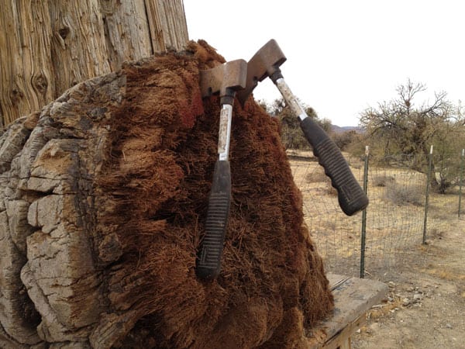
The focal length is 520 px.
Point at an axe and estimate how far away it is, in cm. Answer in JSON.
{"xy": [222, 171], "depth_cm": 77.9}
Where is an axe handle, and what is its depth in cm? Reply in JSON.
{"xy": [328, 157], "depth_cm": 78.4}
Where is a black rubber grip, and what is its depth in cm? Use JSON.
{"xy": [215, 224], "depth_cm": 77.7}
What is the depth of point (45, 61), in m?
1.045
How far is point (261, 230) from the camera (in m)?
0.908
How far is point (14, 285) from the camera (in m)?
0.730
